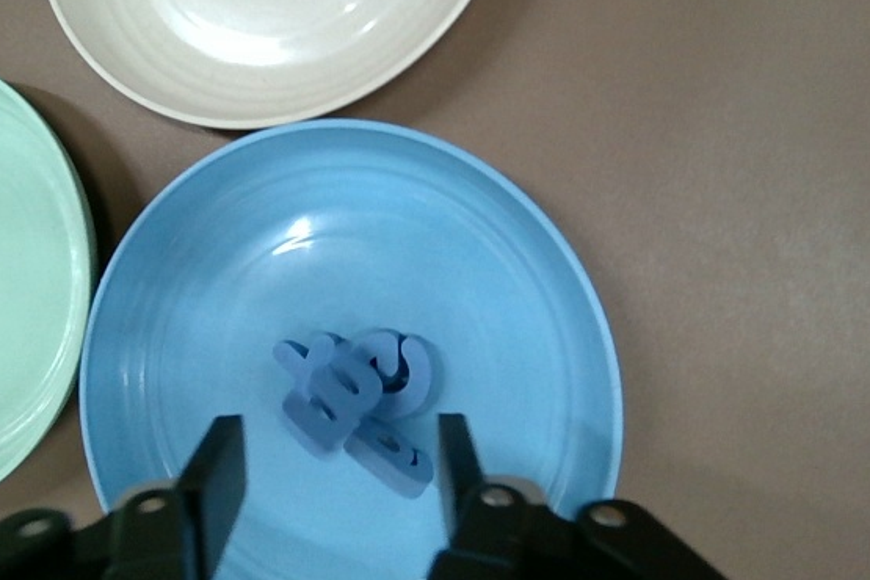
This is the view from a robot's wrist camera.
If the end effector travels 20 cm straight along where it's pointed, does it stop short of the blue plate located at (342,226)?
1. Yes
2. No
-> 2
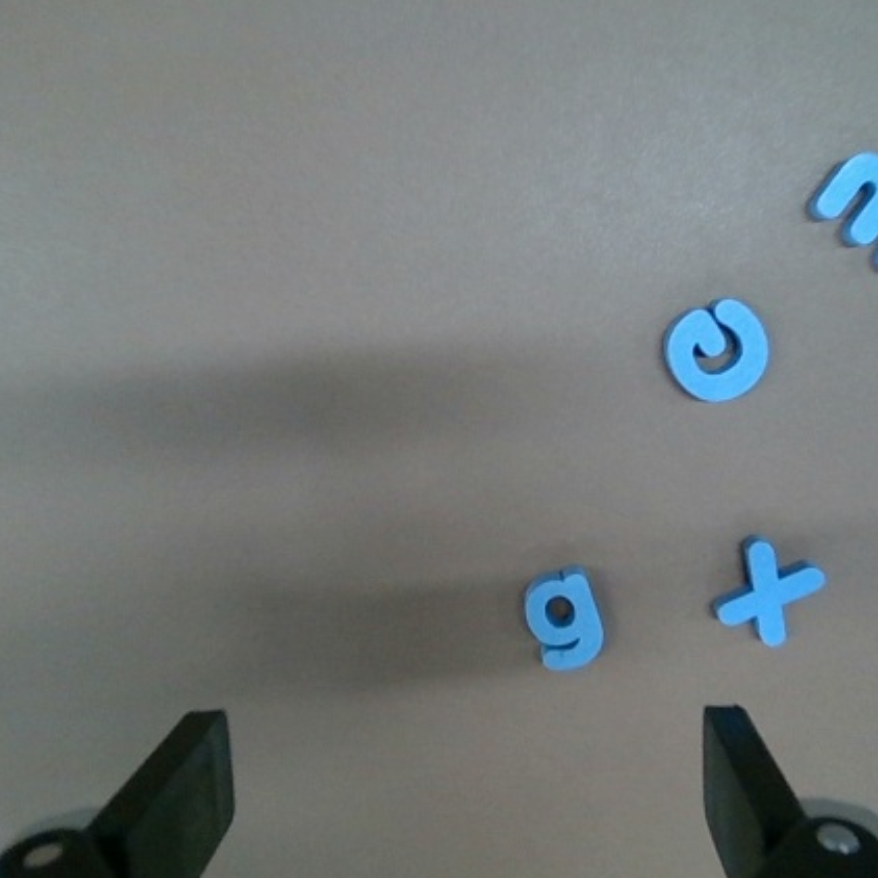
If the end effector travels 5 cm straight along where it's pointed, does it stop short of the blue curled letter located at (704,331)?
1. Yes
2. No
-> 1
